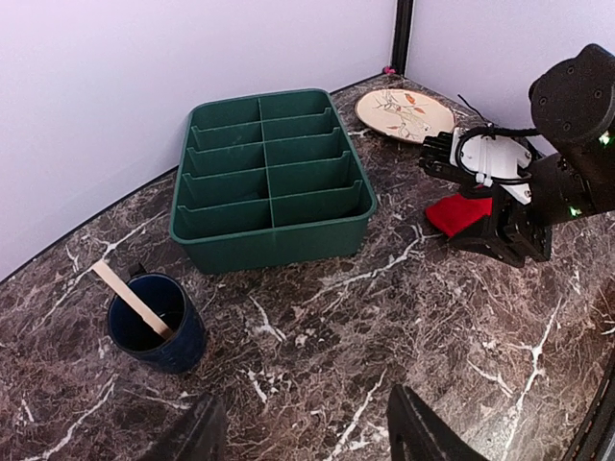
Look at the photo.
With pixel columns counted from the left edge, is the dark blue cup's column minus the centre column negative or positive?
Negative.
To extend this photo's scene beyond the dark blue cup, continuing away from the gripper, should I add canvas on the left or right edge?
Left.
